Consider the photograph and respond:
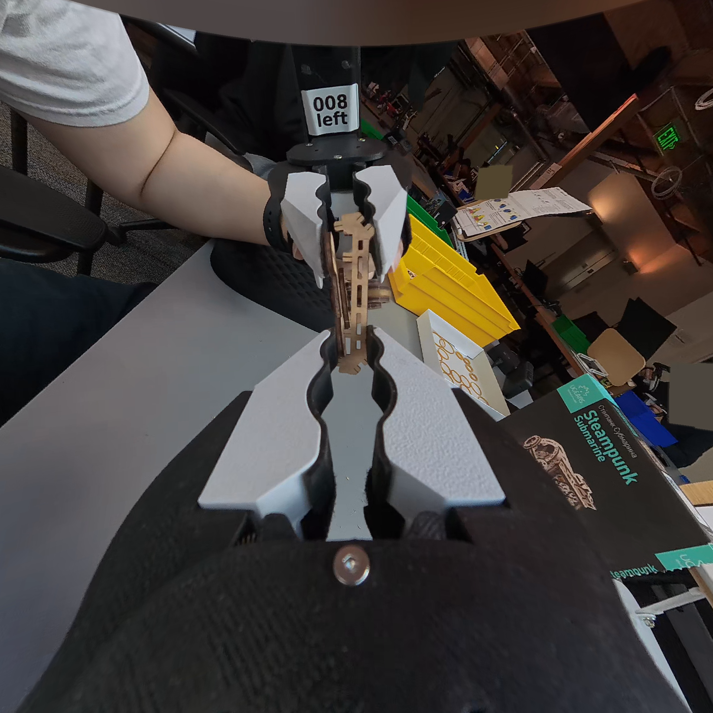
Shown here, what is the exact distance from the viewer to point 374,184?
0.176 m

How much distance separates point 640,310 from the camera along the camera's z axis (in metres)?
1.713

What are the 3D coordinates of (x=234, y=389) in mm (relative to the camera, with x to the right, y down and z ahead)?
(-104, 28, 254)

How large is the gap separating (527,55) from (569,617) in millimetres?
7499

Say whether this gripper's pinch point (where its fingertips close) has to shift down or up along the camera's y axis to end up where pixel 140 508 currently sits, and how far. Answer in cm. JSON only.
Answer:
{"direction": "down", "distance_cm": 4.5}

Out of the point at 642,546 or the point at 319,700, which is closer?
the point at 319,700

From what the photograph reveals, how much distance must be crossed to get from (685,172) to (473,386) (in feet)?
22.112

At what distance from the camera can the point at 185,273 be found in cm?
29.7

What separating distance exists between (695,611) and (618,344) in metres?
1.421

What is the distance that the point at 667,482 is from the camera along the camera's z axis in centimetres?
27.2

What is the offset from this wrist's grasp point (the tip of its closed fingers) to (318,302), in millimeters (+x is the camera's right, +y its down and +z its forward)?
(-46, -56, 227)

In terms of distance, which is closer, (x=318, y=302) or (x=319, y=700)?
(x=319, y=700)

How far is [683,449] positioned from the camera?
74.81 inches

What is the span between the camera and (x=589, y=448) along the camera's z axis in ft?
1.093

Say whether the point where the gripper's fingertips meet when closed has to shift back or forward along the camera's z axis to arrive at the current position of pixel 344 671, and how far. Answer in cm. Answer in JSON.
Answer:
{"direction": "back", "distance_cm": 11.3}

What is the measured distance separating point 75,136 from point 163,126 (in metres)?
0.077

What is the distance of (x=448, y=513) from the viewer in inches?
2.47

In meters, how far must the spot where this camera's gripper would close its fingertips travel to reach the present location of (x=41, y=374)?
0.334

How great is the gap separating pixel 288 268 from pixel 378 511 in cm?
29.7

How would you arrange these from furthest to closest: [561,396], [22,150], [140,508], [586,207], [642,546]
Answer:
1. [586,207]
2. [22,150]
3. [561,396]
4. [642,546]
5. [140,508]

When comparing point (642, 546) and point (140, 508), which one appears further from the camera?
point (642, 546)

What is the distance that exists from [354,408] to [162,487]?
10.65 inches

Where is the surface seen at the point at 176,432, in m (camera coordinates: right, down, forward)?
(-0.125, 0.053, 0.207)

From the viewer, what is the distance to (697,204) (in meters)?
4.630

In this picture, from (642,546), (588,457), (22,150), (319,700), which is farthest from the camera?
(22,150)

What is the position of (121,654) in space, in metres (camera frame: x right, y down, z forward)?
(-0.032, 0.041, 0.041)

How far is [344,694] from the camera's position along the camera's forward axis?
38 mm
